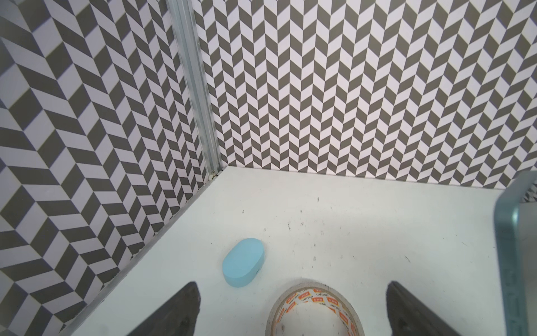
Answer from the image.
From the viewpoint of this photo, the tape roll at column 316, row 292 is 213 millimeters away.
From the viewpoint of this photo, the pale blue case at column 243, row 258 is 241 millimeters away.
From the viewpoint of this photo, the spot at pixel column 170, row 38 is 352 millimeters away.
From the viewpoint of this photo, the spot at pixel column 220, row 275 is 249 millimeters away.
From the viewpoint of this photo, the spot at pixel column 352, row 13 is 345 millimeters away.
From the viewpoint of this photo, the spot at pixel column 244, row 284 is 235 millimeters away.
